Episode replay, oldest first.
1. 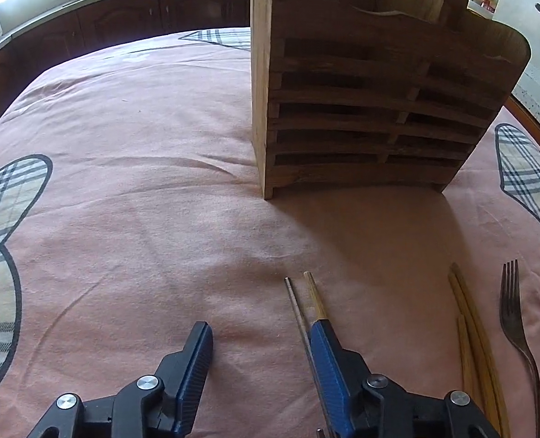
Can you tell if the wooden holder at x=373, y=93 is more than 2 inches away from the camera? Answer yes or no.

Yes.

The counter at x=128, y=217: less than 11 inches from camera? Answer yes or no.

Yes.

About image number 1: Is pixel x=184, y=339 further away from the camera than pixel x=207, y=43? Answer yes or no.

No.

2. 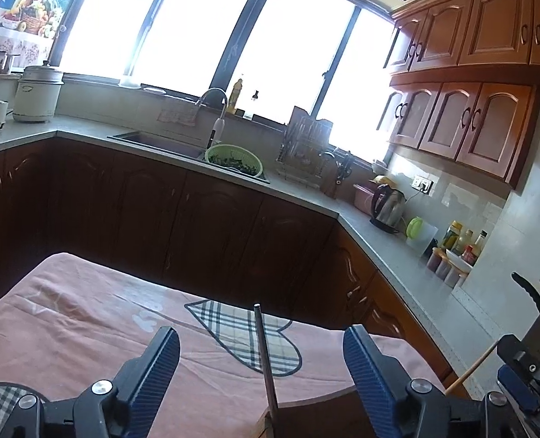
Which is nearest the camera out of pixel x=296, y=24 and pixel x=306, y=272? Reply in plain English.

Pixel x=306, y=272, I think.

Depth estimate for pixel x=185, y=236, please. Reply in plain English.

Somewhere near 47.2 inches.

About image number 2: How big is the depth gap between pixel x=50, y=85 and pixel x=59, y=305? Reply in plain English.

Pixel x=50, y=85 is farther by 29.1 inches.

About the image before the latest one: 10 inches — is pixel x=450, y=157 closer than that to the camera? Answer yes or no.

Yes.

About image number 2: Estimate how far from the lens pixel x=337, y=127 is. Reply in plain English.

72.9 inches or so.

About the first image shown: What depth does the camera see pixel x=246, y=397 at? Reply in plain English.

Maybe 4.0 inches.

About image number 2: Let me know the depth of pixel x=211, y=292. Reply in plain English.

About 51.2 inches from the camera.

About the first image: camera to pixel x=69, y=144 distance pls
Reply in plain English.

That's 7.4 inches.

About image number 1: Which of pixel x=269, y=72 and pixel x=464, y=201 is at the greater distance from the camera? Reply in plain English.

Looks like pixel x=464, y=201.

